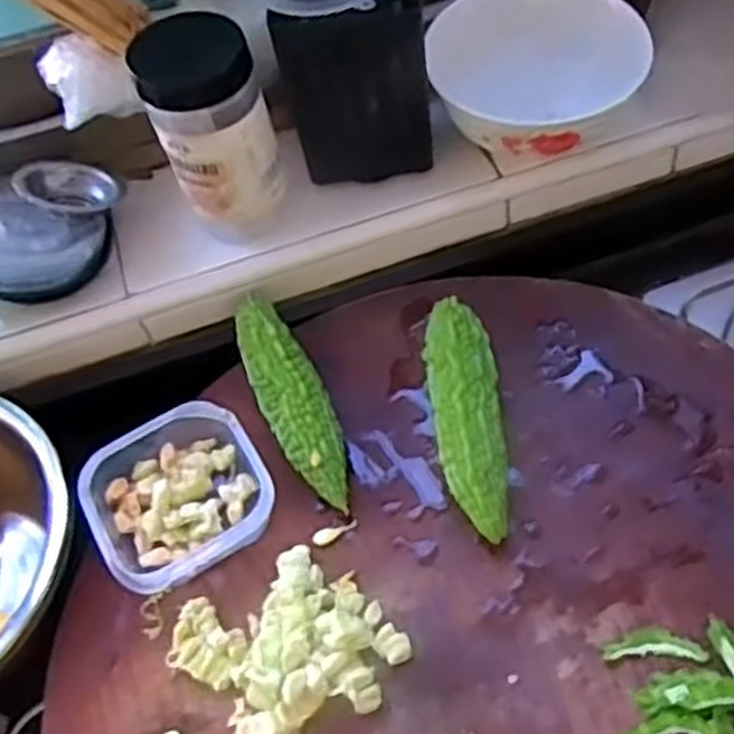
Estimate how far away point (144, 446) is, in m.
0.457
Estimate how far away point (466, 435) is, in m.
0.466
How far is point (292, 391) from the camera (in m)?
0.479
